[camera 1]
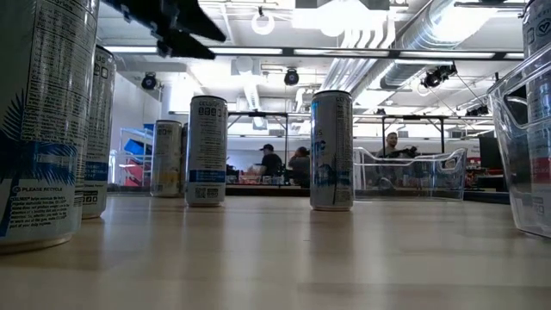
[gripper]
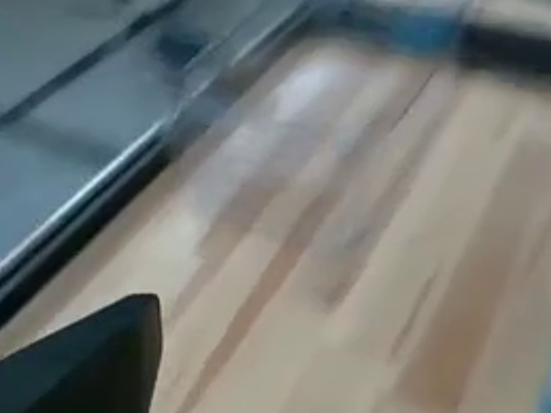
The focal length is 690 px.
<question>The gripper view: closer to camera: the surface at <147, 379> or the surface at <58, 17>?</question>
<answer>the surface at <147, 379></answer>
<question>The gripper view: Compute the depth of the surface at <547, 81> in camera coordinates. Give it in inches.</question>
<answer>24.6 inches</answer>
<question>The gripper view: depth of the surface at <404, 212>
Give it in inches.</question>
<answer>20.0 inches</answer>
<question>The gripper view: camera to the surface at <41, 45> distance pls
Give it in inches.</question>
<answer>100.4 inches</answer>
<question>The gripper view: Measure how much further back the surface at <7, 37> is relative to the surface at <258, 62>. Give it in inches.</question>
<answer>77.2 inches</answer>
